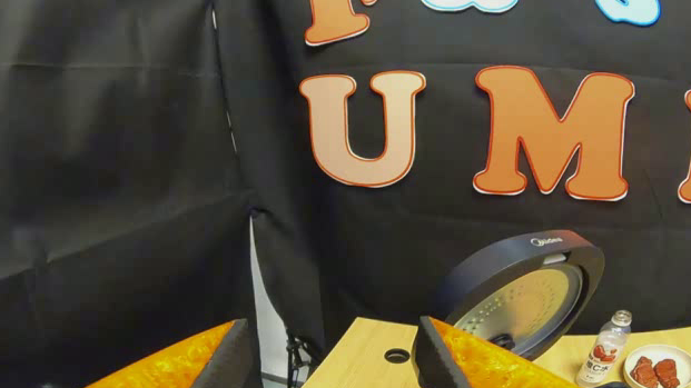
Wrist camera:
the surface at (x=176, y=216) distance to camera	749 mm
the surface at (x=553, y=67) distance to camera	626 mm
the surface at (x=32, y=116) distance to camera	416 mm
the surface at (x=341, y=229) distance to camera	989 mm
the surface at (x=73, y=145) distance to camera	503 mm
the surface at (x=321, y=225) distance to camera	1056 mm
